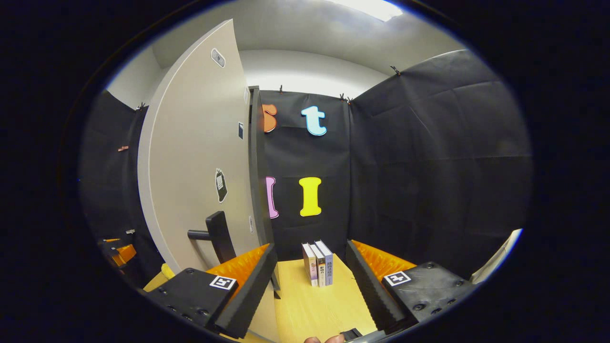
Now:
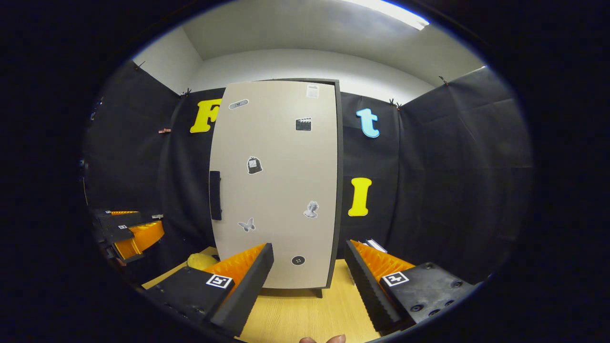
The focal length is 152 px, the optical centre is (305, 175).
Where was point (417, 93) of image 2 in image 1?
[370, 85]
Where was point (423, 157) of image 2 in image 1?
[374, 152]
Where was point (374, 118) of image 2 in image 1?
[321, 115]
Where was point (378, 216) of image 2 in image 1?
[331, 215]
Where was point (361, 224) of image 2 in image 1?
[315, 224]
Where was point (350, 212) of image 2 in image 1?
[302, 212]
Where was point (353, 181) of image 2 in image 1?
[301, 181]
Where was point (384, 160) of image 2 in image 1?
[333, 158]
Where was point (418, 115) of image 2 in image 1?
[368, 108]
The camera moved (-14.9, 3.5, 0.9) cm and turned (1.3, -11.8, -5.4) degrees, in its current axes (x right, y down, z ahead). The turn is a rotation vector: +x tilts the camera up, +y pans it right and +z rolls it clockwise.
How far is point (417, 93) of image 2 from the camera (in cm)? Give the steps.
Same point in image 1: (370, 85)
Lens distortion: too large to triangulate
Depth by eye ~ 112.9 cm
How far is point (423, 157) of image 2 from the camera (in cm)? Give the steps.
Same point in image 1: (374, 152)
Lens distortion: too large to triangulate
Depth by eye ~ 77.6 cm
